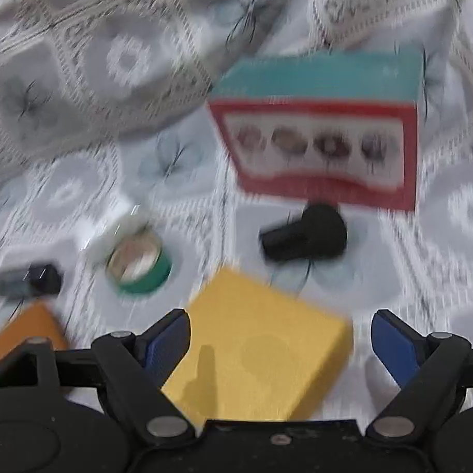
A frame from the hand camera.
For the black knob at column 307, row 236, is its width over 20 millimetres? Yes.
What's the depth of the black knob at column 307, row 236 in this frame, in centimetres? Approx. 24.3 centimetres.
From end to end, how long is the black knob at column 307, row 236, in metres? Approx. 0.057 metres.
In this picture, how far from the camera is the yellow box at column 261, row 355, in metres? Approx. 0.178 metres.
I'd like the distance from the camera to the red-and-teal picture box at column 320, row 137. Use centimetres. Approx. 24.0 centimetres.
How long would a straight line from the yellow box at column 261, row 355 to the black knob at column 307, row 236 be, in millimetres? Approx. 89 millimetres.
